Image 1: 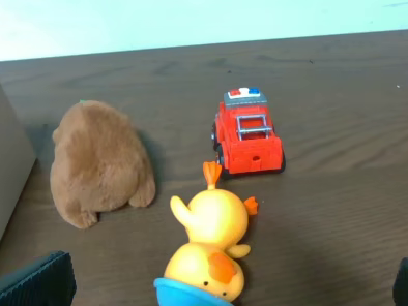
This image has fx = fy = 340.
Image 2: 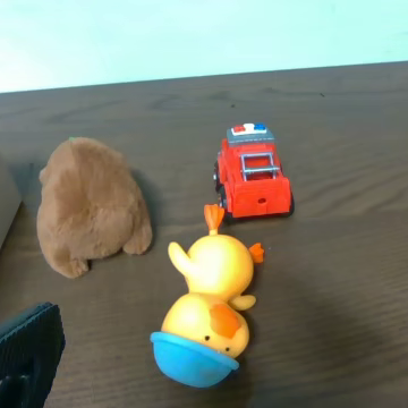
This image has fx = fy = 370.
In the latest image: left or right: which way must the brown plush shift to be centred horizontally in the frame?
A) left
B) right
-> B)
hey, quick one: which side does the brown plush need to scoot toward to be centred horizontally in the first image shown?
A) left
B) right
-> B)
